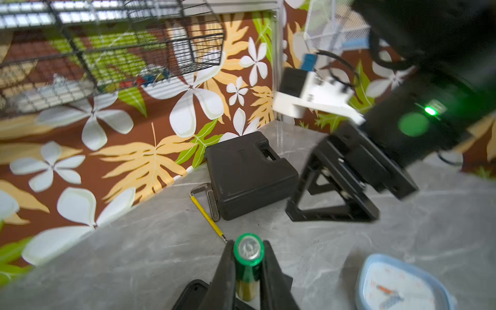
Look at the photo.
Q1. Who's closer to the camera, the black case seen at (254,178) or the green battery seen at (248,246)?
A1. The green battery.

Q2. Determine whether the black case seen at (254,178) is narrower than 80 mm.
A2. No.

